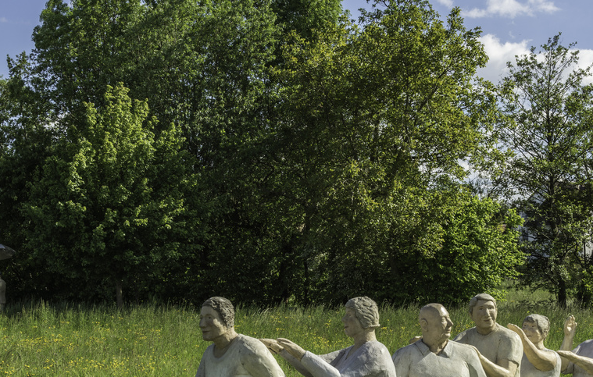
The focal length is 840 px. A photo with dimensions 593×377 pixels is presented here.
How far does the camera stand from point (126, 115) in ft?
83.0

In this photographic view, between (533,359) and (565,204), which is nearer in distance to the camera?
(533,359)

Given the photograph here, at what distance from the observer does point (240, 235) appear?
1139 inches

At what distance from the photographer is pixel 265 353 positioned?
532 cm

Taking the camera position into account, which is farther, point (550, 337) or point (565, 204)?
point (565, 204)

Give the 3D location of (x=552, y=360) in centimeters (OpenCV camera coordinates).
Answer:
(208, 139, 653)

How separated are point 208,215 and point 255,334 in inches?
383

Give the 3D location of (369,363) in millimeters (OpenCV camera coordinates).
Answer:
(463, 1118, 5262)

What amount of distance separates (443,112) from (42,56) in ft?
46.3

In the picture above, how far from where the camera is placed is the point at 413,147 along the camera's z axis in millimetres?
24397

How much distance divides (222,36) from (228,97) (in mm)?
2015

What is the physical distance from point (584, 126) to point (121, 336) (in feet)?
58.6

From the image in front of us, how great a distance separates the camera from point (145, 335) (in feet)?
54.2

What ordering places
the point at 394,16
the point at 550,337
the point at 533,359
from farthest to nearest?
1. the point at 394,16
2. the point at 550,337
3. the point at 533,359

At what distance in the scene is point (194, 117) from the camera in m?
28.6

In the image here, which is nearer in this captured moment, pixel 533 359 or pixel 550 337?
pixel 533 359

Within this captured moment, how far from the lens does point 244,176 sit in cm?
2679

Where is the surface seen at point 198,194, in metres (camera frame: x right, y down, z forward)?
(-2.96, 0.22, 26.36)

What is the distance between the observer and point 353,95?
23.8 m

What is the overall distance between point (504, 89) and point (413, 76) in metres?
6.34

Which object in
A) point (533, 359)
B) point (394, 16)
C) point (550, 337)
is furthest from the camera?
point (394, 16)

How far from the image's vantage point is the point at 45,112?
28.8m

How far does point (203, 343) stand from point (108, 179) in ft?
32.1
